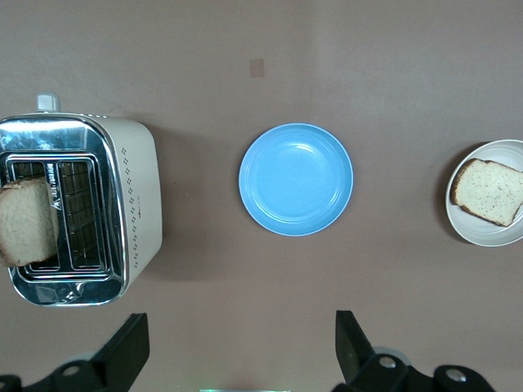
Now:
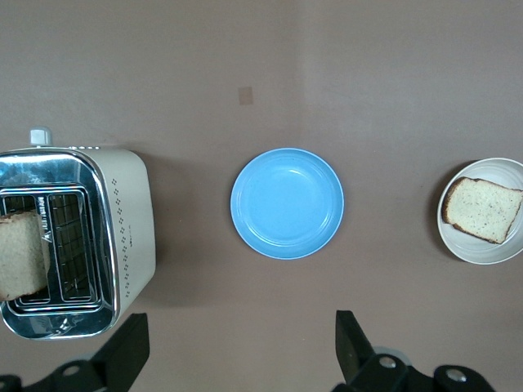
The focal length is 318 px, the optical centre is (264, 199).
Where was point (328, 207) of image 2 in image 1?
[336, 184]
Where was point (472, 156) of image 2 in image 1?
[485, 137]
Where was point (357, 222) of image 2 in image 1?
[365, 201]
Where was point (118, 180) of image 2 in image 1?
[127, 150]
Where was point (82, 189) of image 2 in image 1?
[92, 157]
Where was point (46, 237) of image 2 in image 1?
[56, 204]
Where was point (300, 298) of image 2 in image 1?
[305, 275]
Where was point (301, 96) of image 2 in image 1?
[313, 70]
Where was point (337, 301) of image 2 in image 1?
[341, 280]
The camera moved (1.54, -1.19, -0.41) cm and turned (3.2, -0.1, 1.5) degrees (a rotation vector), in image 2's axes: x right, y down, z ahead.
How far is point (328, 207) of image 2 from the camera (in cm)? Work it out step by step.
Same point in image 1: (336, 184)
Lens distortion: small
With the camera's turn undone = (336, 184) rotated by (-3.2, 0.1, -1.5) degrees = (336, 200)
Disparity in x = 336 - 328 = 8 px, too small to triangulate
Depth by eye ≈ 56.8 cm
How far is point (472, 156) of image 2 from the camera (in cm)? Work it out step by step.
Same point in image 1: (485, 137)
Lens distortion: small
With the camera's turn undone = (485, 137) rotated by (-3.2, 0.1, -1.5) degrees = (482, 149)
Disparity in x = 482 - 472 = 10 px
Pixels from centre = 482 - 264 = 218 px
Depth = (focal length × move right - pixels from centre × move ahead) / disparity = (318 × 1.54 - 218 × (-0.41)) / 10 = (489.72 - (-89.38)) / 10 = 579.1 / 10 = 57.9 cm
